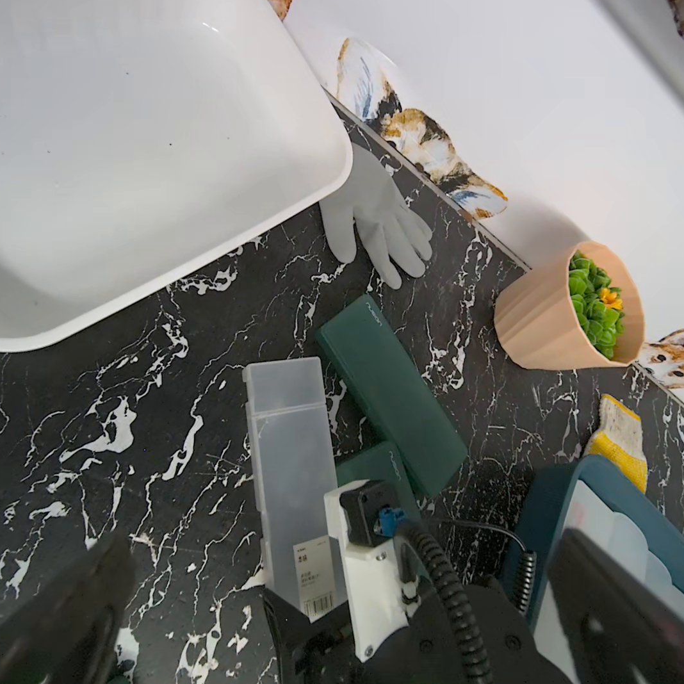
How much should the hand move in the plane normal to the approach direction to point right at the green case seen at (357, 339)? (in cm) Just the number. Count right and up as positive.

(1.2, -13.0)

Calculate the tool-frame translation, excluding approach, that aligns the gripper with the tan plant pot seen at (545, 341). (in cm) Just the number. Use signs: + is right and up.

(22.5, -15.9)

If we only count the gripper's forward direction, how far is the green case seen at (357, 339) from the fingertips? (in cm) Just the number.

30.8

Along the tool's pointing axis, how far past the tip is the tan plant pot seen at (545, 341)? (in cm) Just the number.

35.2

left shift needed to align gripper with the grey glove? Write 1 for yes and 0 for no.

0

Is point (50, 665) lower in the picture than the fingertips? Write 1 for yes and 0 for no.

1

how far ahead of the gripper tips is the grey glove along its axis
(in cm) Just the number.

41.1

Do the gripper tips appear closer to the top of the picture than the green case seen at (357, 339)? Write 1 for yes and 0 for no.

0

